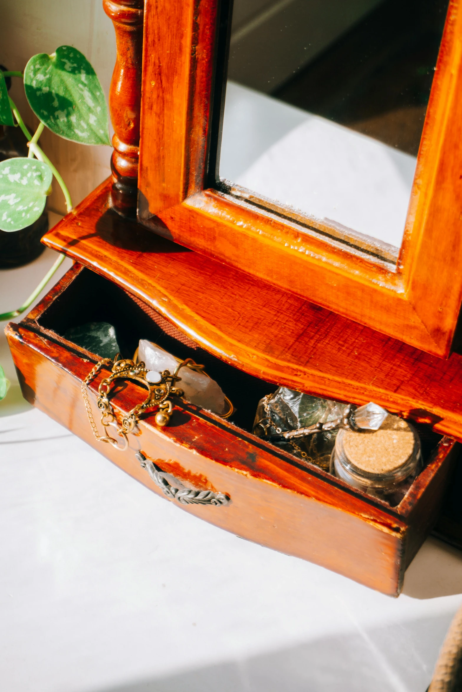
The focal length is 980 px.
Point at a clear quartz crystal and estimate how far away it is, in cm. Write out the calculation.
Pixel: (188, 376)
Opposite edges: (139, 347), (226, 408)
Span in pixels = √((226 - 139)² + (408 - 347)²) = 106 px
True span ≈ 6.1 cm
Distance from the camera = focal length · true span / span in pixels = 980 · 6.1 / 106 = 56.4 cm
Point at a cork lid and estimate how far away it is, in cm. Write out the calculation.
Pixel: (380, 446)
Opposite edges: (346, 455), (414, 437)
Span in pixels = √((414 - 346)² + (455 - 437)²) = 70 px
True span ≈ 3.6 cm
Distance from the camera = focal length · true span / span in pixels = 980 · 3.6 / 70 = 50.4 cm
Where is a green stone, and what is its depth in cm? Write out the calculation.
Pixel: (95, 338)
Opposite edges: (67, 329), (119, 347)
Span in pixels = √((119 - 67)² + (347 - 329)²) = 55 px
True span ≈ 3.4 cm
Distance from the camera = focal length · true span / span in pixels = 980 · 3.4 / 55 = 60.6 cm
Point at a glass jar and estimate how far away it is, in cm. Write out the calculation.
Pixel: (379, 458)
Opposite edges: (331, 462), (421, 455)
Span in pixels = √((421 - 331)² + (462 - 455)²) = 90 px
True span ≈ 4.7 cm
Distance from the camera = focal length · true span / span in pixels = 980 · 4.7 / 90 = 51.2 cm
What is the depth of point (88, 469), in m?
0.597
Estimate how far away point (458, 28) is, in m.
0.410
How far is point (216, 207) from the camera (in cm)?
51.7
